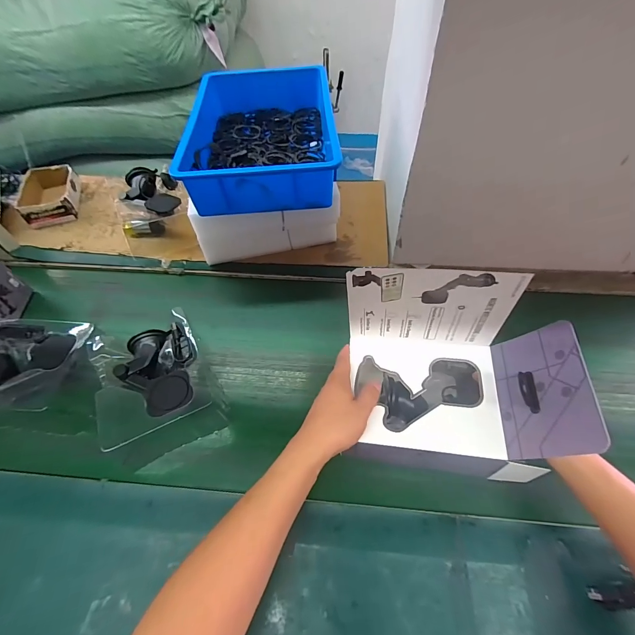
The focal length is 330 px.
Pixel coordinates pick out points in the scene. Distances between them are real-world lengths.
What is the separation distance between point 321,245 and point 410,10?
22.82 inches

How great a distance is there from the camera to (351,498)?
0.458m

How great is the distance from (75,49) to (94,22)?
14.1 centimetres

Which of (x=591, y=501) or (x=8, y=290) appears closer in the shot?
(x=591, y=501)

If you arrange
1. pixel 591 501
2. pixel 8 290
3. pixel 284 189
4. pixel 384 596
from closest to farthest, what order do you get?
1. pixel 591 501
2. pixel 384 596
3. pixel 284 189
4. pixel 8 290

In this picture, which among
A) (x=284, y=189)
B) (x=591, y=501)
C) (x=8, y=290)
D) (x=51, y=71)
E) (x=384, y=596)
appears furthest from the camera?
(x=51, y=71)

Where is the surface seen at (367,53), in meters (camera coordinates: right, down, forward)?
(0.306, -1.623, 2.000)

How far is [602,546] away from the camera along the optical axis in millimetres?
387

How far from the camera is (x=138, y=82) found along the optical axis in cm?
129.5

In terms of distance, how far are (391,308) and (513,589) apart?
1.163 feet

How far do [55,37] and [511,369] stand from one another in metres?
1.791

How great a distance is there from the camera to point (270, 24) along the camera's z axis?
206.7 cm

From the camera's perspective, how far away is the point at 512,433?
15.24 inches

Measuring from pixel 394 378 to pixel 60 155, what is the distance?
191.8 cm

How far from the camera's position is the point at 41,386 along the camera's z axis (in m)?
0.508

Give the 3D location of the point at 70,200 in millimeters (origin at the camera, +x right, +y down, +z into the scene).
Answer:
(-600, -284, 799)

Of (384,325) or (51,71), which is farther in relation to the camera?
(51,71)

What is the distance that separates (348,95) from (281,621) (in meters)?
2.575

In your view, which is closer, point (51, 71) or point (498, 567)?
point (498, 567)

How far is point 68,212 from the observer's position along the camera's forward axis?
2.626 feet

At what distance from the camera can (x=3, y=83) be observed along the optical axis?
1.324 metres

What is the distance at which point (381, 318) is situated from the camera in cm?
44.3

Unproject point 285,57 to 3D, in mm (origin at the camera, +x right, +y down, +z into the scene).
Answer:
(-210, -1727, 2170)
